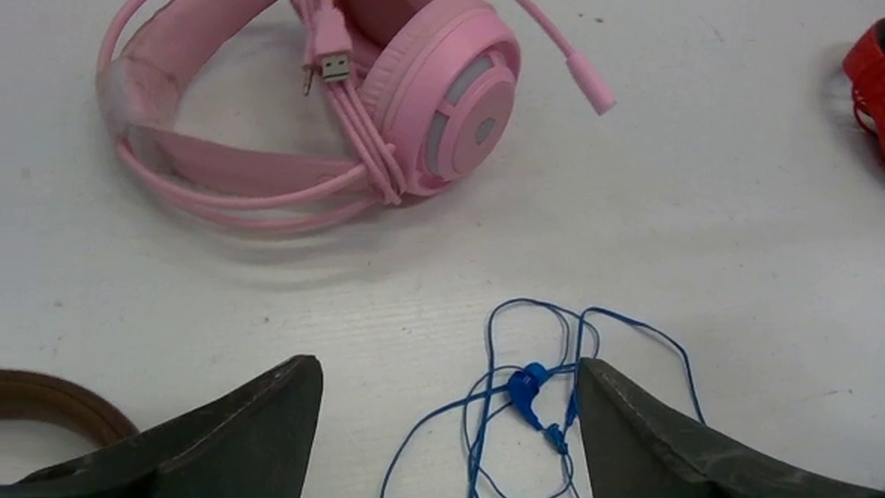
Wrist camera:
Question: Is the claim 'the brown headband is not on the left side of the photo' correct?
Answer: no

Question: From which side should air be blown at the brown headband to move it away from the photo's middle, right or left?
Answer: right

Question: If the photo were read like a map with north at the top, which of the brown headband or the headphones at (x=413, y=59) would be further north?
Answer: the headphones

